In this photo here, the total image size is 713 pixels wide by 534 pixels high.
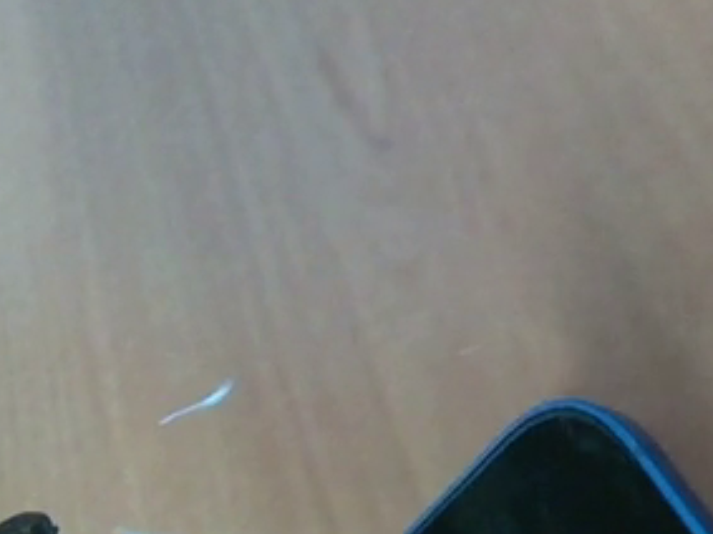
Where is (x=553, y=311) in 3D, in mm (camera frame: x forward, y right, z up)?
(131, 26, -6)

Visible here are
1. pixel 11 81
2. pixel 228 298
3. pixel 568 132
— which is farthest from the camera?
pixel 11 81

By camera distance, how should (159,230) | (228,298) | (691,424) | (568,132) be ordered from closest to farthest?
(691,424)
(568,132)
(228,298)
(159,230)

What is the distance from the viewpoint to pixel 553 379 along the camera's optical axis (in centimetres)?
12.9

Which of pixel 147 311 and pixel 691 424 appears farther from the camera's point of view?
pixel 147 311

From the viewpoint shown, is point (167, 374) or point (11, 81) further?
point (11, 81)

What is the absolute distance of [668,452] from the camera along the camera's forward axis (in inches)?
4.52

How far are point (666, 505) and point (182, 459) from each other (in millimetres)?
98

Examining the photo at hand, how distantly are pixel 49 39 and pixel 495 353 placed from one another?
0.555 ft

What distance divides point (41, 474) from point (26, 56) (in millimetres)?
111

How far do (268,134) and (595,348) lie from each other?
0.272ft

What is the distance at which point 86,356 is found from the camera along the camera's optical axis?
8.32 inches

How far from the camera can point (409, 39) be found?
0.163m

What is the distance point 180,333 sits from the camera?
19.0 centimetres

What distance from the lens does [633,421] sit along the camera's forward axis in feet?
0.390

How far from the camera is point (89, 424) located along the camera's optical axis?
20.5cm

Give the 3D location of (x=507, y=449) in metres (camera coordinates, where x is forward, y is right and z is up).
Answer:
(0.125, 0.019, -0.023)

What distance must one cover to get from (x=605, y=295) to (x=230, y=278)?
0.079 meters

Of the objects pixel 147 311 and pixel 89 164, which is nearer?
pixel 147 311

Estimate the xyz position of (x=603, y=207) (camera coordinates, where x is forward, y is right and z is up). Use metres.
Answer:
(0.128, 0.033, 0.008)

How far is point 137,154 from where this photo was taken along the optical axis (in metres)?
0.215

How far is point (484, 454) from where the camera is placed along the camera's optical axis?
132mm

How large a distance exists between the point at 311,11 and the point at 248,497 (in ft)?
0.285
